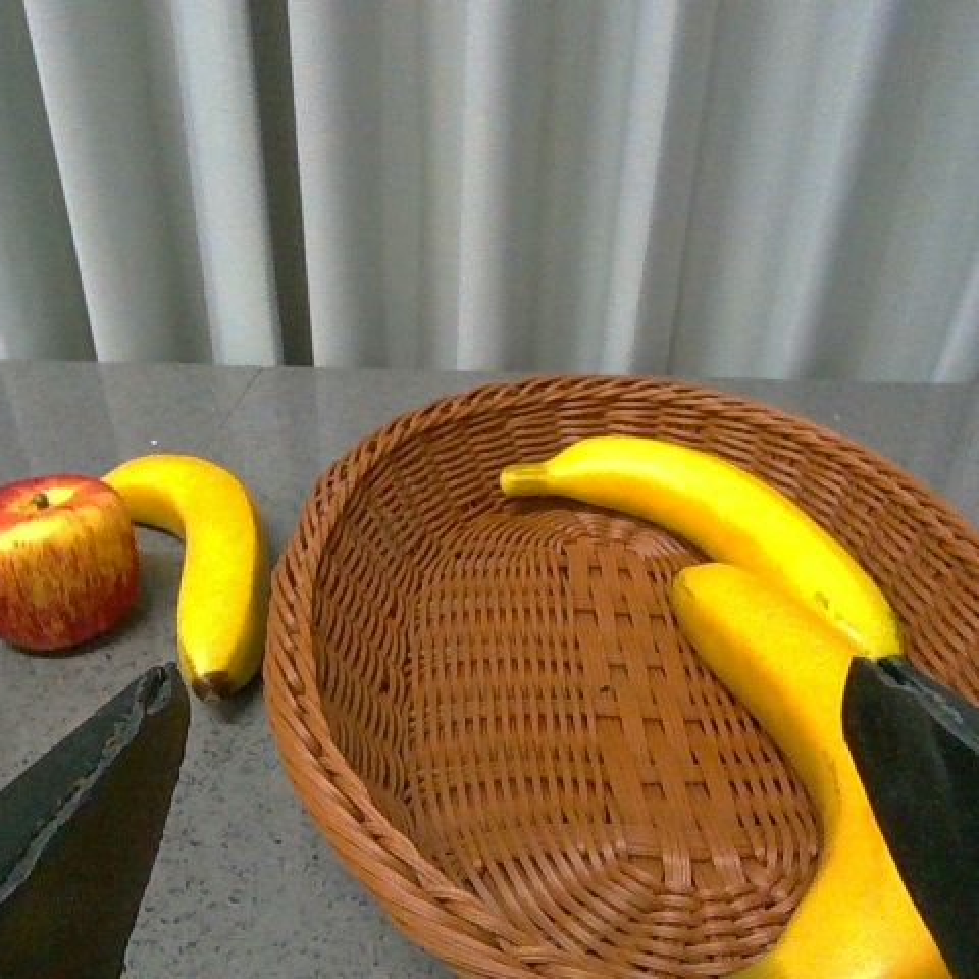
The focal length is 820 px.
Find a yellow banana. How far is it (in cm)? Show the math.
Pixel: (690, 490)
Opposite edges: (561, 452), (883, 597)
Apparent span = sqrt((883 - 561)^2 + (597 - 452)^2) = 353 px
Actual span ≈ 15.8 cm
Distance = focal length * actual span / apparent span = 820 * 15.8 / 353 = 36.7 cm
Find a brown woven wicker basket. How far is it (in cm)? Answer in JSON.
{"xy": [508, 739], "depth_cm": 28.9}
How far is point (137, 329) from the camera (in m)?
0.65
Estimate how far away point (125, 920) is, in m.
0.09
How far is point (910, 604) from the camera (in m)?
0.31
